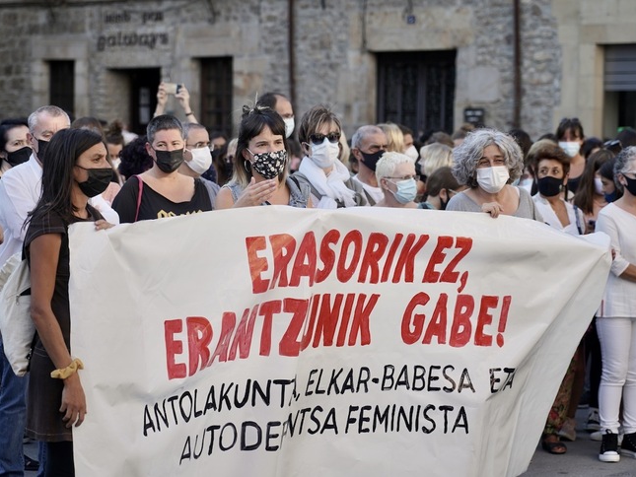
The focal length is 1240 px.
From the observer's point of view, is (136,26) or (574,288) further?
(136,26)

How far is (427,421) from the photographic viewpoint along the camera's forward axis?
563 centimetres

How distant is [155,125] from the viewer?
22.4ft

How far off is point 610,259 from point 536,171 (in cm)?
187

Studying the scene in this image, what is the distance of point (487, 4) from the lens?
1791 cm

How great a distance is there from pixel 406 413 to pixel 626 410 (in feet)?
7.56

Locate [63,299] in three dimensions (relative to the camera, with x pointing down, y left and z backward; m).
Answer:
(0.24, 1.01, -4.93)

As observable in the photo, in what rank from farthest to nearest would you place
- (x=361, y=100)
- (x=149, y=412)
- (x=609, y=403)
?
(x=361, y=100), (x=609, y=403), (x=149, y=412)

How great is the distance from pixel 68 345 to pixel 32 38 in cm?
1902

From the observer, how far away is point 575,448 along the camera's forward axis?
7781 mm

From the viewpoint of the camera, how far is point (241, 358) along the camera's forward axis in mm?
5271

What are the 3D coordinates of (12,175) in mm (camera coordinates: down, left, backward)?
(-331, 1618, -6556)

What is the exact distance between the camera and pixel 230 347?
525 cm

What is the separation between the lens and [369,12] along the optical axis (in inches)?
750

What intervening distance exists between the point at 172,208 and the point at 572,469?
2831 millimetres

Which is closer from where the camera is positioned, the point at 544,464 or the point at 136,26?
the point at 544,464

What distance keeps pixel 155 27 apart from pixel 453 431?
1662 cm

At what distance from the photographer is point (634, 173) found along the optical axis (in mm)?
7259

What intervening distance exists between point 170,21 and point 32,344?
16744 mm

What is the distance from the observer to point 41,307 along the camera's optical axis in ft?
15.8

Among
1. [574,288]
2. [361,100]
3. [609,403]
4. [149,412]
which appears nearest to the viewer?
[149,412]

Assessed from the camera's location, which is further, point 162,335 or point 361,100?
point 361,100

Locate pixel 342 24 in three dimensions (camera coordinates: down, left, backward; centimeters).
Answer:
(-334, -38, -1933)
